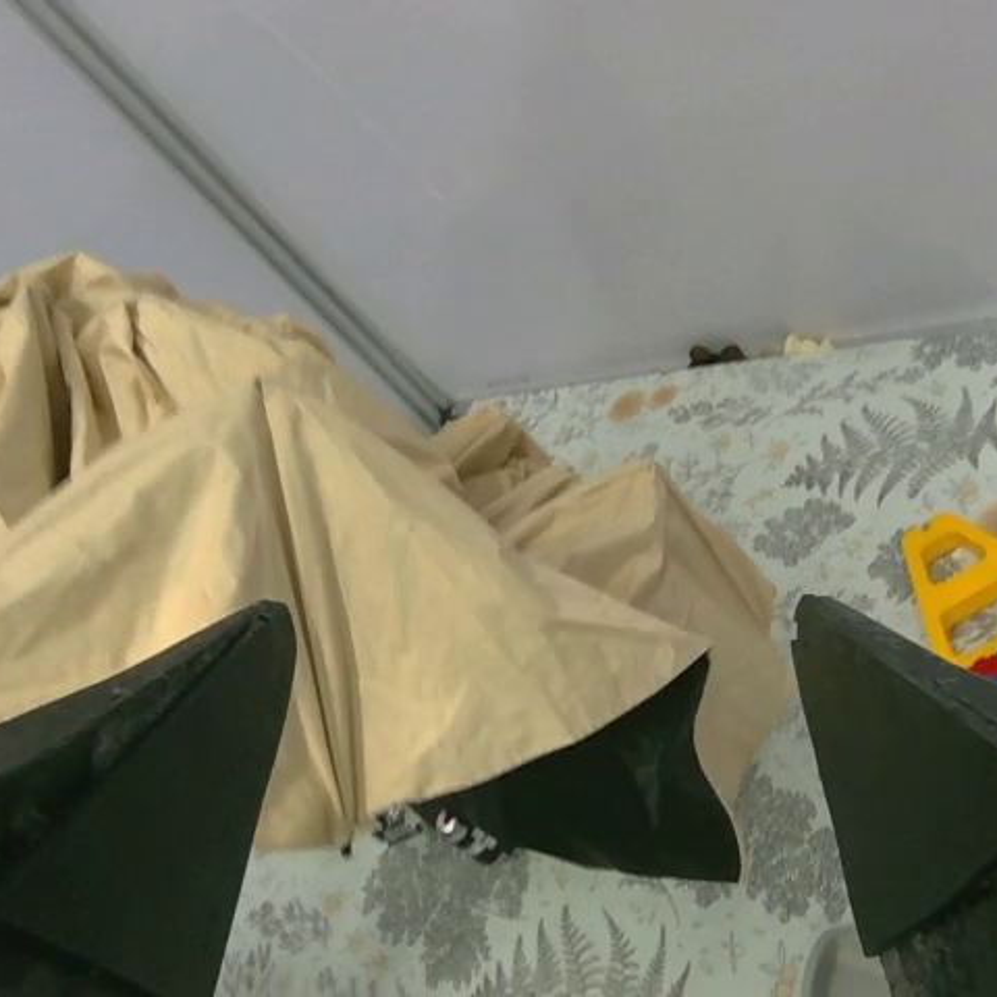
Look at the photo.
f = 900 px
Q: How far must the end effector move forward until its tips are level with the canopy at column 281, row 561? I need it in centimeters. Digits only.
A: 6.5
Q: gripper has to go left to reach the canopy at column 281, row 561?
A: Yes
